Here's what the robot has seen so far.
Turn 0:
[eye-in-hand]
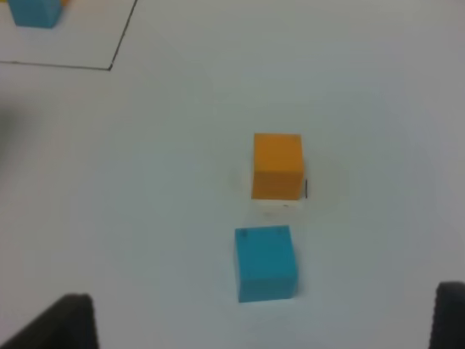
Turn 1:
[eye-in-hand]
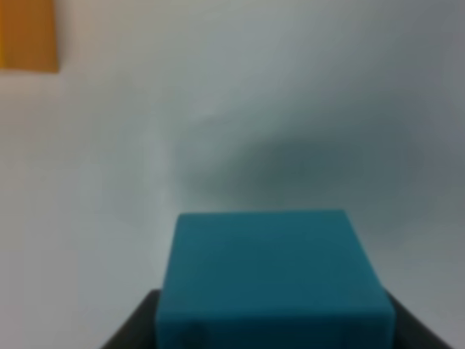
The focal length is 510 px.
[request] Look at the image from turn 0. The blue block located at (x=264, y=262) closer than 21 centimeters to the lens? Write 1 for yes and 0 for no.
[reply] 0
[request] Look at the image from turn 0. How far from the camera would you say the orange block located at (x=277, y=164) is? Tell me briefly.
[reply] Looks like 40.9 centimeters.
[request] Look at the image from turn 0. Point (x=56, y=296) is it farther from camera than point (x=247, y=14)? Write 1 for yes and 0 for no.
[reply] 0
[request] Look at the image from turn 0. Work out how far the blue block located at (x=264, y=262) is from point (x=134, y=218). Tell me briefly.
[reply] Just about 12.4 centimeters.
